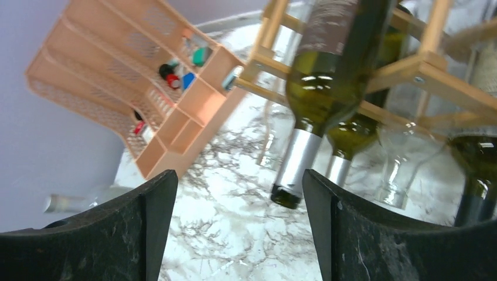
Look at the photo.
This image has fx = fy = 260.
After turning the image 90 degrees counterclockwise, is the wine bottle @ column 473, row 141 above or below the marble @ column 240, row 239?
above
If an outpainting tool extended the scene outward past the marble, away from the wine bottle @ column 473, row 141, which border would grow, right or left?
left
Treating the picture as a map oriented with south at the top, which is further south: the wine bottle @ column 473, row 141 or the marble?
the wine bottle
